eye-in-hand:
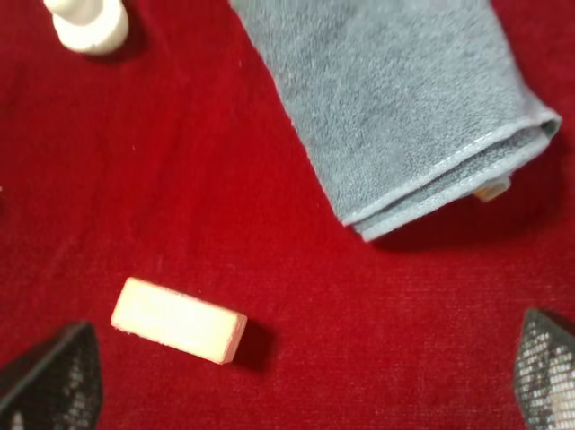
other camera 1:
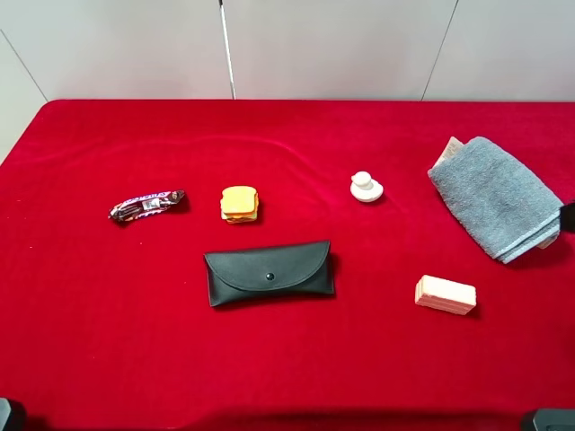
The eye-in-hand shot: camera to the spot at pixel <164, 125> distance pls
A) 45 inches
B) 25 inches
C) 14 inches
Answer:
C
